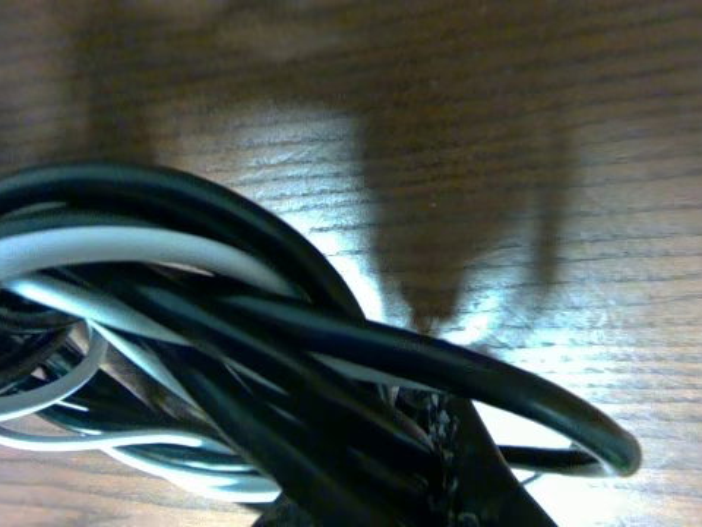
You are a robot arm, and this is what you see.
distance from the surface at <430, 78> to the surface at <366, 256> ... 4 centimetres
camera range to the surface at <206, 400> ... 7 centimetres
the surface at <506, 344> range from camera ... 11 centimetres
the surface at <546, 255> camera range ... 10 centimetres
